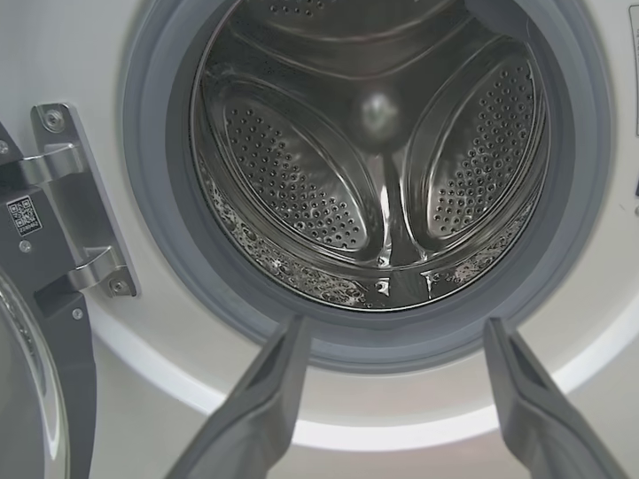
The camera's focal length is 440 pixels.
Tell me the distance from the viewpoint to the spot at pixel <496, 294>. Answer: approx. 324 mm
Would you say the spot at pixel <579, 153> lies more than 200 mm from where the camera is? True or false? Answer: true
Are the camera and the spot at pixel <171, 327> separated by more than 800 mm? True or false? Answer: false
